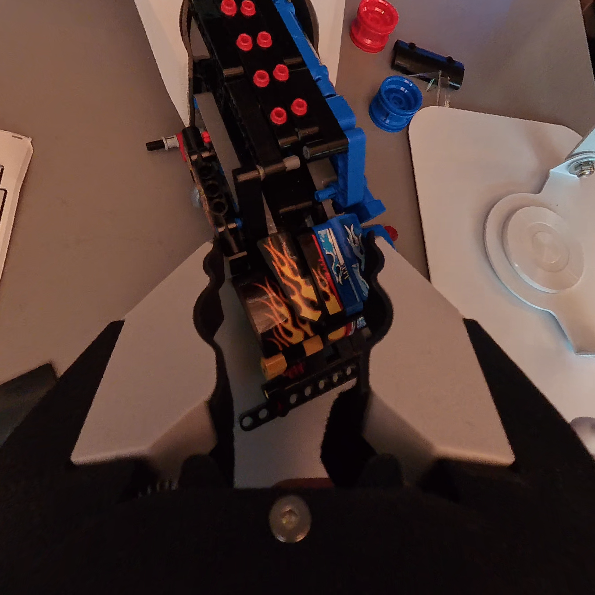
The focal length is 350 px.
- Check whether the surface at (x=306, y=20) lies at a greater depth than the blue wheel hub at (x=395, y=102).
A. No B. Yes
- A. No
